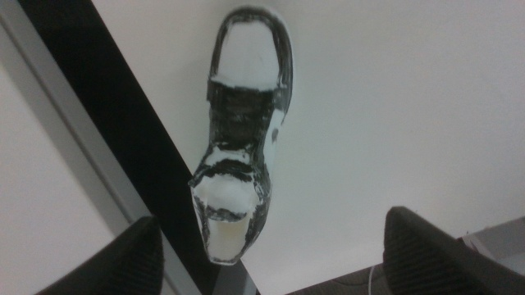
<question>Along the tool's pointing axis, how far past the tip is the shoe, in metres? Answer in JSON.</question>
<answer>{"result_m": 0.107}</answer>
<question>do i go right to grab the shoe? Answer in JSON.</question>
<answer>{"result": false}</answer>
<question>Up or down from the gripper's aim in the wrist cam: how far to the shoe, in metres? Answer in JSON. Count down as positive.</question>
<answer>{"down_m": -0.035}</answer>
